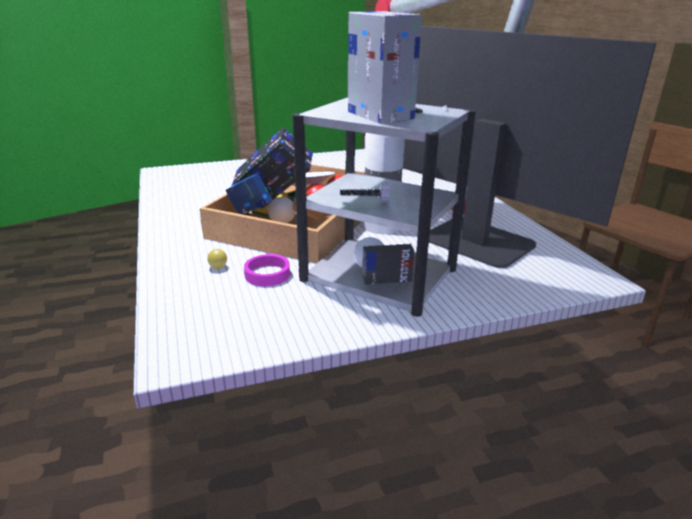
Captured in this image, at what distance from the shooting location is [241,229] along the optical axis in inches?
45.64

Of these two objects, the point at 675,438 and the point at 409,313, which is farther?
the point at 675,438

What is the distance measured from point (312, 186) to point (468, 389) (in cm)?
114.8

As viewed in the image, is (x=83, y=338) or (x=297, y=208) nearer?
(x=297, y=208)

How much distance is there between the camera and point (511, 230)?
1272 mm

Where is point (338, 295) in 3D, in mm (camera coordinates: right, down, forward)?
(-14, 69, 1001)

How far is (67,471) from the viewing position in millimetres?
1682

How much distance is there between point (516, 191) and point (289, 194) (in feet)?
2.015

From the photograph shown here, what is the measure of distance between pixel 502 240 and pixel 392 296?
0.370 m

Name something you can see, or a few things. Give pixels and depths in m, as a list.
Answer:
- box (387, 263): 0.994 m
- ball (217, 258): 1.062 m

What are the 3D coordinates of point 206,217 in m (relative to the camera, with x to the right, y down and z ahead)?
(-0.317, -0.095, 1.187)

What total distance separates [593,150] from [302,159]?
21.05 inches

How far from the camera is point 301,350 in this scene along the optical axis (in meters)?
0.850

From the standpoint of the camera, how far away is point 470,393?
2023 millimetres

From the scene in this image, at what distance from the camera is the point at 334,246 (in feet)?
3.865

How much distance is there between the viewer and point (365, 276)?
3.278 feet

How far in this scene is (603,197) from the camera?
3.212ft

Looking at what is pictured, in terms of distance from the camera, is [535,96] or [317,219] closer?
[535,96]
